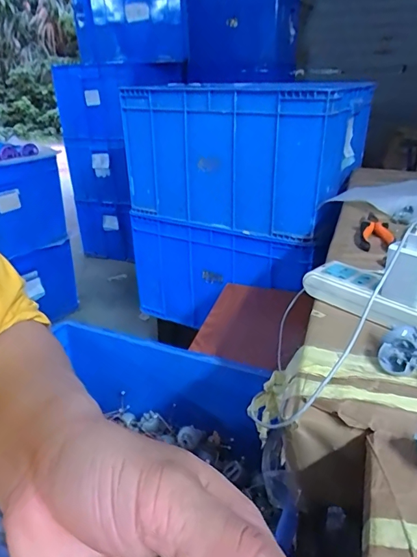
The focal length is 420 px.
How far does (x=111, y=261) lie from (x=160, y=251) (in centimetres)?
117.8

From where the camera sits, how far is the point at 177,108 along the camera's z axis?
1.030 meters

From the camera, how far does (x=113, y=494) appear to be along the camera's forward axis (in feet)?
0.409

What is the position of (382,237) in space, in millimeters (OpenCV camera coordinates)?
(293, -68, 706)

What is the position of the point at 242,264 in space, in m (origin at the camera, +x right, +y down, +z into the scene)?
(0.090, -0.037, 1.115)

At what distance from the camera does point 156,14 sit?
190.3 cm

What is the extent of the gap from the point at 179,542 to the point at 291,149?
905 mm

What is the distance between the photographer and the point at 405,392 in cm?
37.4

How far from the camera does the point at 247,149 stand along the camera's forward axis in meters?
1.023

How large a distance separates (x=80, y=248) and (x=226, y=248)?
5.042 ft

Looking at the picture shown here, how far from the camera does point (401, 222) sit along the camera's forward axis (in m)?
0.795

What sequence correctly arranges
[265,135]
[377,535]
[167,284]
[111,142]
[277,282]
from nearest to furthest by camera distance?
[377,535]
[265,135]
[277,282]
[167,284]
[111,142]

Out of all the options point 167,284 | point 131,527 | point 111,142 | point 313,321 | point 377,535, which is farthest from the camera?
point 111,142

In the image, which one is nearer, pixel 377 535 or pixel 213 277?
pixel 377 535

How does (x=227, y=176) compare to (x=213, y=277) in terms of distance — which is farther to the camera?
(x=213, y=277)

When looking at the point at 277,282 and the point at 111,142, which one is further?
the point at 111,142

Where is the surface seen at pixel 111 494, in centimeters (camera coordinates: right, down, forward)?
(-2.9, 6.4, 12.5)

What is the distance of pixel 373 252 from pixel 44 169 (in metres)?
1.351

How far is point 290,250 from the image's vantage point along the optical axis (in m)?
1.024

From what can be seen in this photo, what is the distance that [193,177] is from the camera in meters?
1.087

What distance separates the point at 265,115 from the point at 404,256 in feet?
2.001

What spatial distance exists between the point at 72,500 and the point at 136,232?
45.59 inches

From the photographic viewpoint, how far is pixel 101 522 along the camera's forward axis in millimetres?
124
